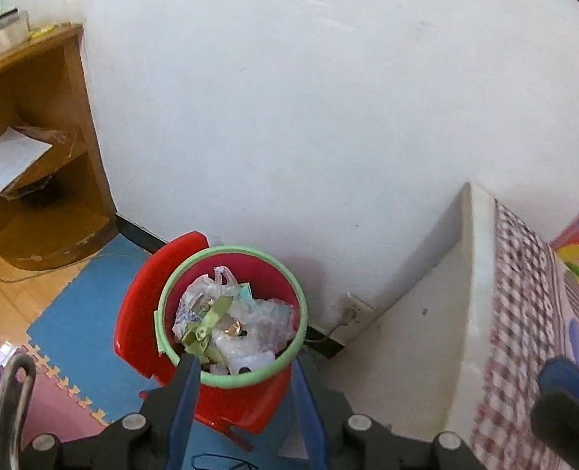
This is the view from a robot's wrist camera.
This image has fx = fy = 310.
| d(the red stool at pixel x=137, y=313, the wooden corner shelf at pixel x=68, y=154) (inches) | 21.6 |
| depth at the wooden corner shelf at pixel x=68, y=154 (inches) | 26.4 |
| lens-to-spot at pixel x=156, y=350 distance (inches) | 18.9 |
